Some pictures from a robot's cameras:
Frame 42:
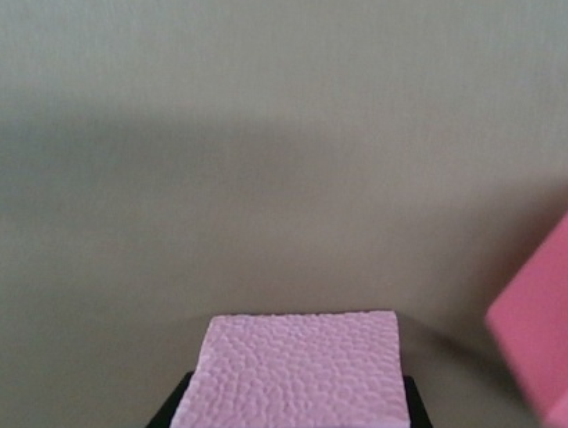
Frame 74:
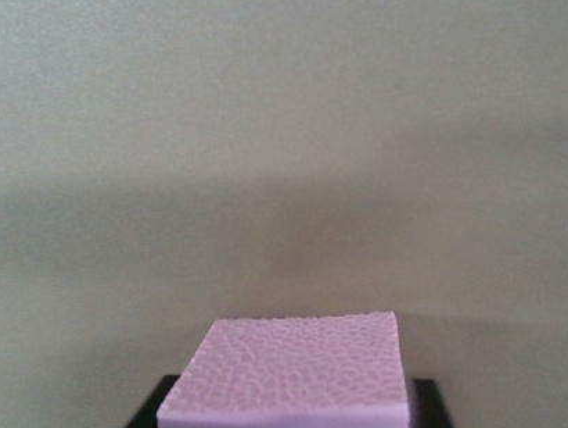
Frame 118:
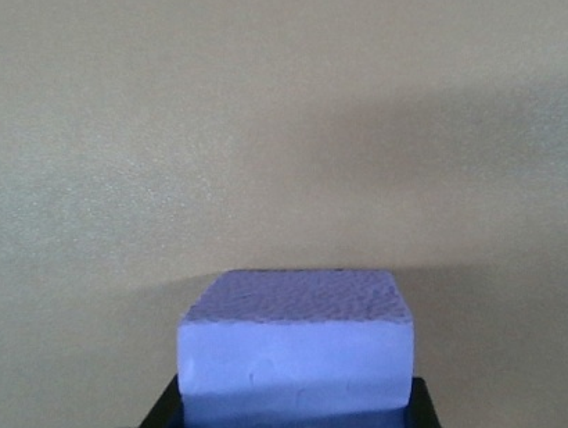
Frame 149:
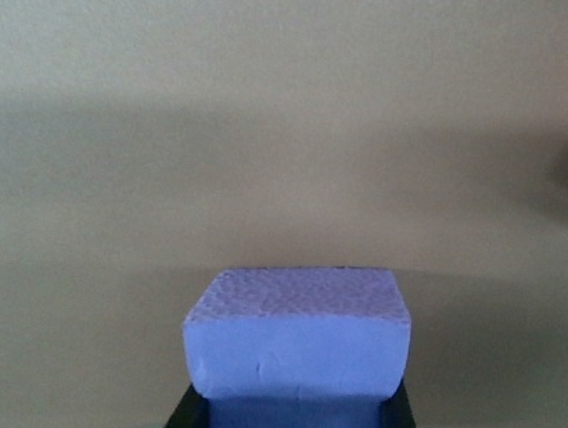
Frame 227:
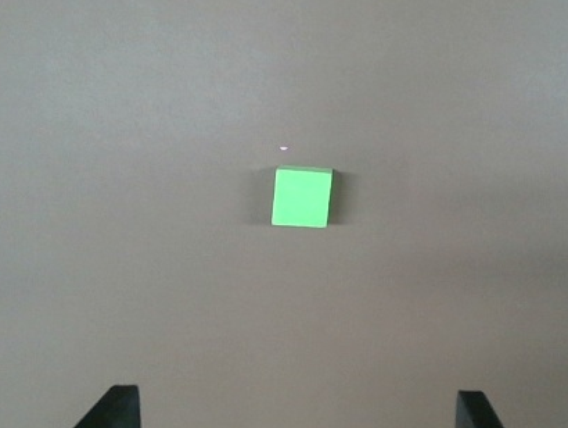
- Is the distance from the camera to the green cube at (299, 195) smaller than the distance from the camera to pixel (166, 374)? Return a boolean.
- True
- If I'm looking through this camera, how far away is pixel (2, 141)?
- 26.0 in
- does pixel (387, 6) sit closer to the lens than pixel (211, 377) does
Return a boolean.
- True
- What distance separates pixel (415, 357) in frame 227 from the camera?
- 25.8 in
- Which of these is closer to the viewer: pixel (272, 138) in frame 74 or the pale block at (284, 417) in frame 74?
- The pale block at (284, 417) in frame 74
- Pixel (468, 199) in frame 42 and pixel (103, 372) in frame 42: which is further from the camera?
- Pixel (103, 372) in frame 42
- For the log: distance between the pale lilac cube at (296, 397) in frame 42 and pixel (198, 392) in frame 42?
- 1.0 in
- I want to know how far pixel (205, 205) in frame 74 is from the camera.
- 6.4 in
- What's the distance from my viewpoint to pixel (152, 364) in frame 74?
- 7.3 in
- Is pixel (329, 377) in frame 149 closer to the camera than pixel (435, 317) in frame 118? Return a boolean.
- True
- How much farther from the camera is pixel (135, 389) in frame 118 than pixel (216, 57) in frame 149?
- 1.2 in
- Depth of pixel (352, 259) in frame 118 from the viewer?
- 7.3 in
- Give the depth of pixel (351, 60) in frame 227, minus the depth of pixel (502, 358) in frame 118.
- 16.6 in
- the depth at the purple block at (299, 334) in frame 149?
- 5.2 in
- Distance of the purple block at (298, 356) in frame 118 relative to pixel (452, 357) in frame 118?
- 3.0 in
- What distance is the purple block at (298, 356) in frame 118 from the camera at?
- 5.3 in
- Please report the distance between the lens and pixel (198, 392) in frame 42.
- 5.4 in
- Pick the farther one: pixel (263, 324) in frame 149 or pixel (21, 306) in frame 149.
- Pixel (21, 306) in frame 149
